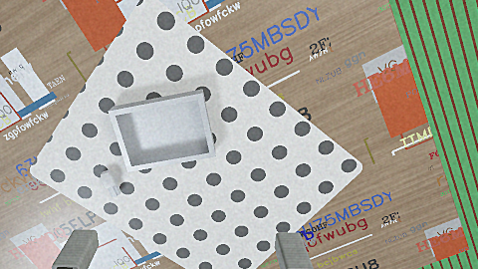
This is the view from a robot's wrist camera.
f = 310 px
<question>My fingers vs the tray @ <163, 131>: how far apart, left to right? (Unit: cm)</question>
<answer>Around 4.6 centimetres left.</answer>
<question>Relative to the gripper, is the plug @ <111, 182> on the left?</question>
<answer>Yes</answer>
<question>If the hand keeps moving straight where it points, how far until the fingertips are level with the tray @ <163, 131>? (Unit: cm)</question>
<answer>23.4 centimetres along the approach axis.</answer>
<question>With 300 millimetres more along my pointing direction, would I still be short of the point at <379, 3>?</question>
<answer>No</answer>
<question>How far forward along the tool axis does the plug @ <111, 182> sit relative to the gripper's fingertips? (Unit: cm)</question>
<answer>About 22.4 centimetres along the axis.</answer>
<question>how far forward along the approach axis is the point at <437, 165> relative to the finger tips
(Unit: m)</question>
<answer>0.237 metres.</answer>
